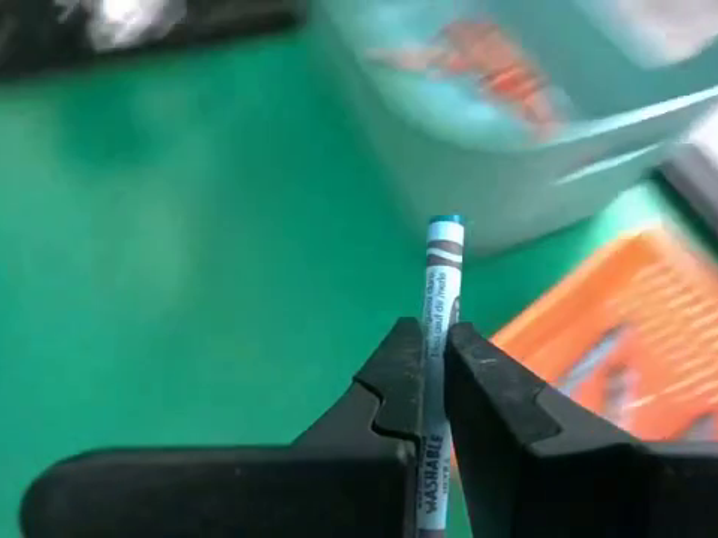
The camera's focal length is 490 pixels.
Input: I need to know if the blue crayon seen at [440, 284] is closer than 200 mm to the camera.
Output: Yes
Input: distance from camera to pixel [353, 284]? Roughly is fine.
Output: About 278 mm.
Input: I'd like the distance from the camera to pixel [147, 443]. Roughly is fine.
Output: Depth: 235 mm.
Input: how far is it the blue crayon seen at [440, 284] to pixel [615, 286]
Roughly is fine.
Output: It's about 202 mm.
Input: How far does the camera sit from pixel [643, 438]? Roughly is fine.
Output: 232 mm.
Input: Report the depth value at pixel [311, 263]. Roughly is fine.
Output: 284 mm from the camera.
Input: distance camera pixel [184, 271]
Roughly is fine.
Output: Pixel [184, 271] sits about 282 mm away.
